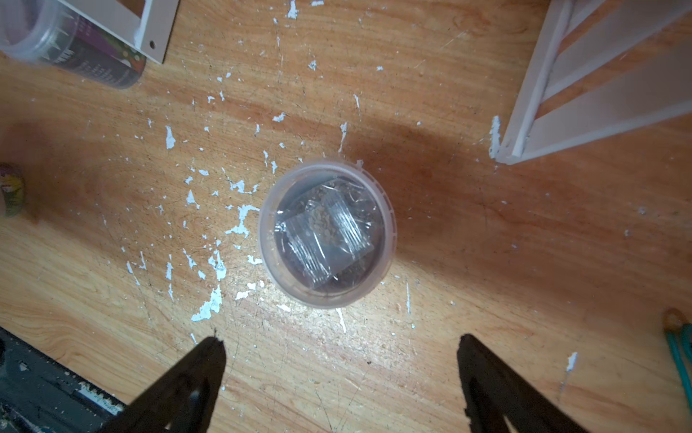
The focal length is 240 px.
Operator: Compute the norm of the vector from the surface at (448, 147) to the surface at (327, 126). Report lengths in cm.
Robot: 9 cm
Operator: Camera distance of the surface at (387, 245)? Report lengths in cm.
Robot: 11 cm
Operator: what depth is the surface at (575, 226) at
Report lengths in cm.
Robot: 15 cm
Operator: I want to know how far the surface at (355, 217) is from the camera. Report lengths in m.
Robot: 0.12 m
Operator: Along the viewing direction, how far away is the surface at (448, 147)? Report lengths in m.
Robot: 0.17 m
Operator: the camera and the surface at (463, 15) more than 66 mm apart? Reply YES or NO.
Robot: YES
